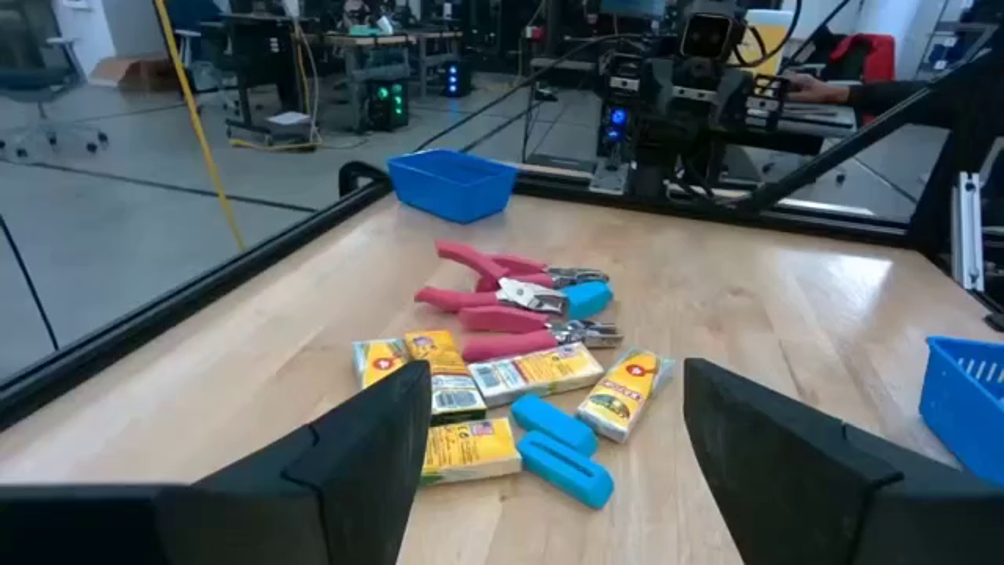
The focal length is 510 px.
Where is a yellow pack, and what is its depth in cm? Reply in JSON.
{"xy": [612, 408], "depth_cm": 32.3}
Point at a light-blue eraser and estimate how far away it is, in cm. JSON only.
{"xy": [538, 416], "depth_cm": 31.6}
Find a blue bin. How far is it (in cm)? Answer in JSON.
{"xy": [451, 182], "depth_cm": 60.8}
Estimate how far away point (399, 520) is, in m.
0.086
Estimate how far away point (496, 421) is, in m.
0.306
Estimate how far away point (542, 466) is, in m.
0.285
